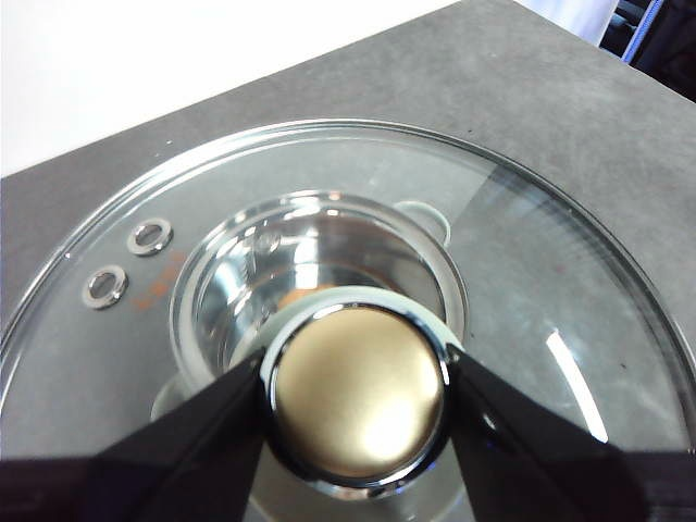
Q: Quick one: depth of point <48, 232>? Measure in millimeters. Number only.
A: 594
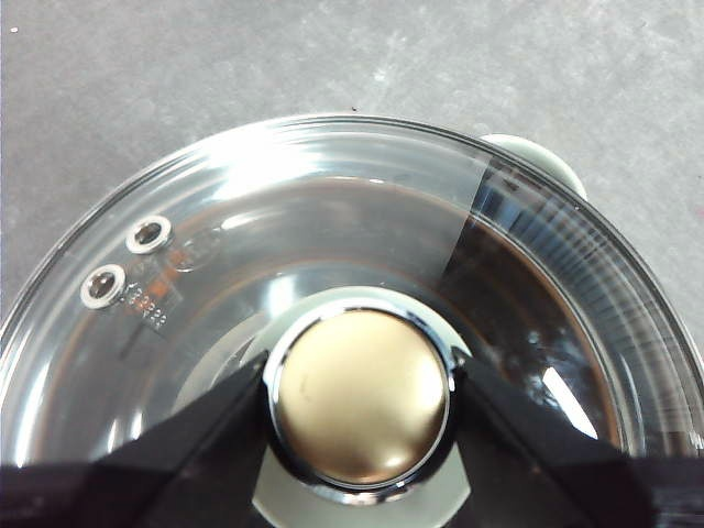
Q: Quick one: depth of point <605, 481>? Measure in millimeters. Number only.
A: 66
